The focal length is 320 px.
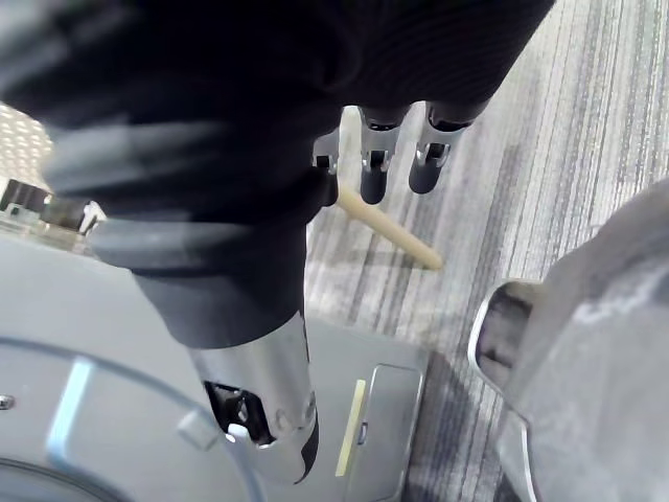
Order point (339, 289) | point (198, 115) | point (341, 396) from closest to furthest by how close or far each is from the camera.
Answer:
point (198, 115) → point (341, 396) → point (339, 289)

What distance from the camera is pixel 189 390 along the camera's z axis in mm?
218

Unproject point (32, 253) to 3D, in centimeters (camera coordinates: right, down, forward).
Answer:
(-15.3, -0.5, 16.3)

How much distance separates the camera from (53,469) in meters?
0.175

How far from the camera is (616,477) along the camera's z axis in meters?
0.104

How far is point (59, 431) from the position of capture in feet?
0.579

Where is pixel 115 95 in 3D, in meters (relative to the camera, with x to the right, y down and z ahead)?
(-0.026, -0.021, 0.039)

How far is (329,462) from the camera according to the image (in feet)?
1.010

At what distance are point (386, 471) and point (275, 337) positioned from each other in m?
0.379

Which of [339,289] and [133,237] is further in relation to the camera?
[339,289]

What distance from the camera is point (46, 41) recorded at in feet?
0.109

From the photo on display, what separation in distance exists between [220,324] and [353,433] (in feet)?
1.038

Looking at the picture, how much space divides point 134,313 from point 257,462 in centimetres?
15.0

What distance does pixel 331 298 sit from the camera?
2.060 ft

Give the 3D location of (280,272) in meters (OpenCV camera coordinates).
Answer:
(-0.009, 0.002, 0.060)

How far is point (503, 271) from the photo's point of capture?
406mm

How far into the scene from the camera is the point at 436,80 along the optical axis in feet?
0.215

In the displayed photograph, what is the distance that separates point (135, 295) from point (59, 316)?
37 mm

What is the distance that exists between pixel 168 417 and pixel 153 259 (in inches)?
8.04

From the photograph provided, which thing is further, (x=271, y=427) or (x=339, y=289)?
(x=339, y=289)

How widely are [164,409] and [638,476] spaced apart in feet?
0.780

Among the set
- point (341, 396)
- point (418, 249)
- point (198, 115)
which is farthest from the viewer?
point (418, 249)
